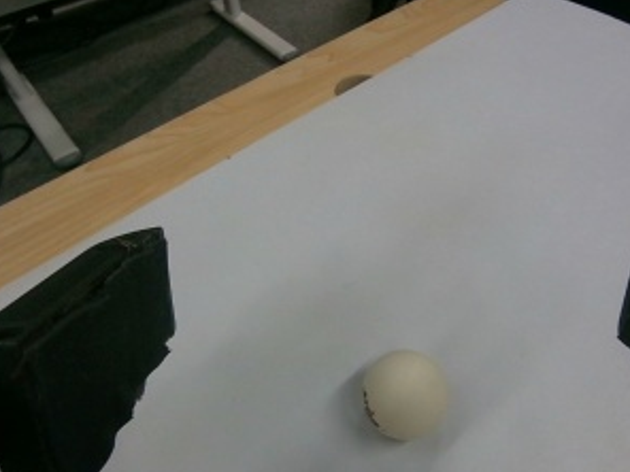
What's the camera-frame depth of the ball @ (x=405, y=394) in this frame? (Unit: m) The depth of the ball @ (x=405, y=394) is 0.197 m.
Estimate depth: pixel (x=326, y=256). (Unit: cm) From the lens, pixel (x=326, y=256) is about 28.7 cm away.
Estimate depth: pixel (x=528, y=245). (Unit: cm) Seen from the camera, pixel (x=528, y=245) lies at a depth of 28.1 cm.
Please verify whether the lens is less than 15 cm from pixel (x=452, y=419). no
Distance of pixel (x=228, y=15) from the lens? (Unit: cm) Relative to the camera, pixel (x=228, y=15) sits at a depth of 164.4 cm.
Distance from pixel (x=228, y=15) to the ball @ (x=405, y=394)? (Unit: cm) Measured point to point, the ball @ (x=405, y=394) and pixel (x=228, y=15) are 171.2 cm apart.
